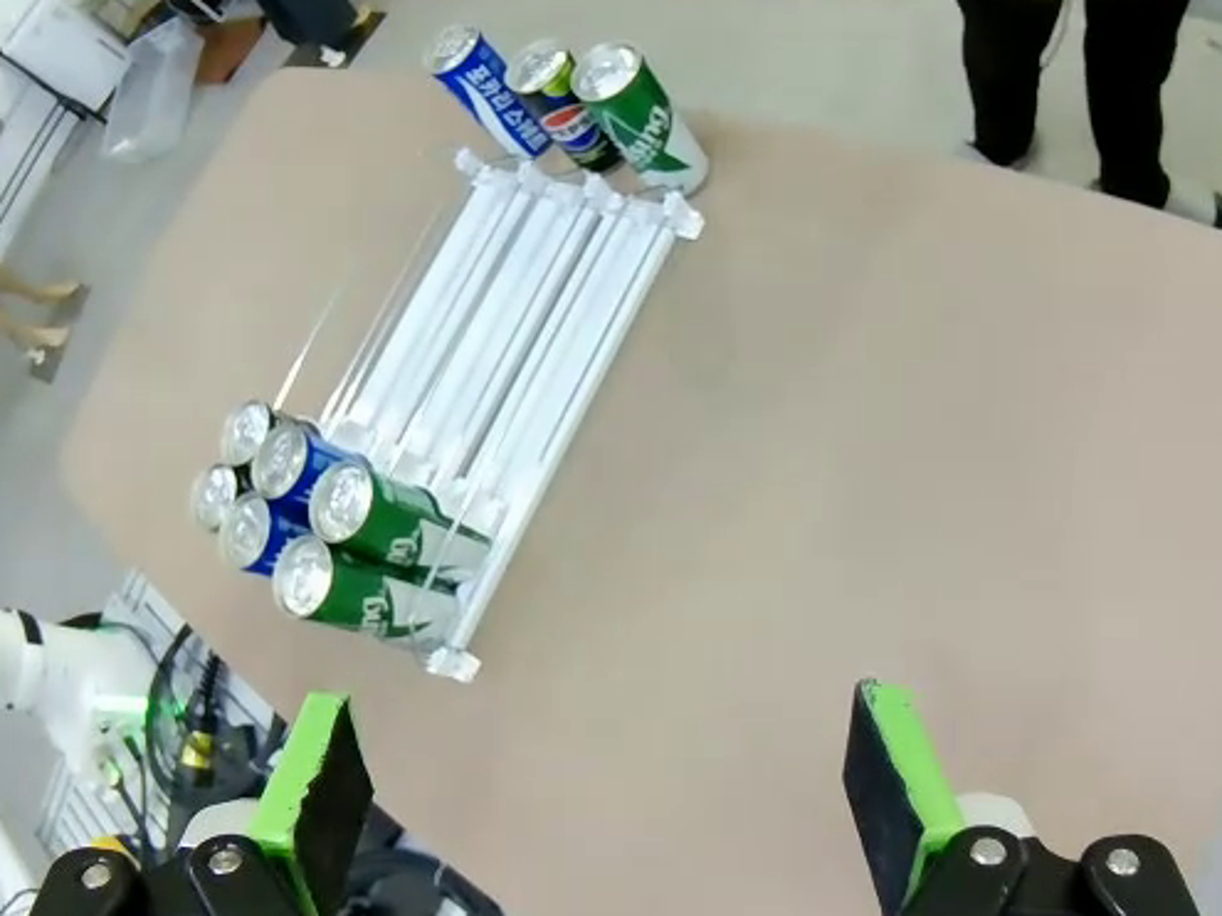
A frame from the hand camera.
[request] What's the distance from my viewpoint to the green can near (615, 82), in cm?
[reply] 56.7 cm
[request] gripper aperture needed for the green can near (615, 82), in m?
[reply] 0.048 m
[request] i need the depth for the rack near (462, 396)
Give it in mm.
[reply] 696 mm
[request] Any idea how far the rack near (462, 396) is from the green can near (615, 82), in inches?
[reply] 10.6 in
